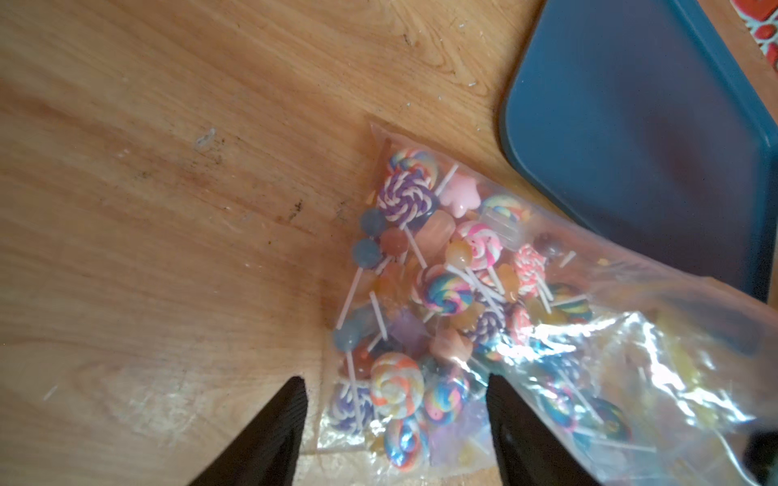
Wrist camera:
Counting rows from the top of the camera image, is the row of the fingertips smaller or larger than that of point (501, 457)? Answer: smaller
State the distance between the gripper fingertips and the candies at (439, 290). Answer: ~5.6 cm
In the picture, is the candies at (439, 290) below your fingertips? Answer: no
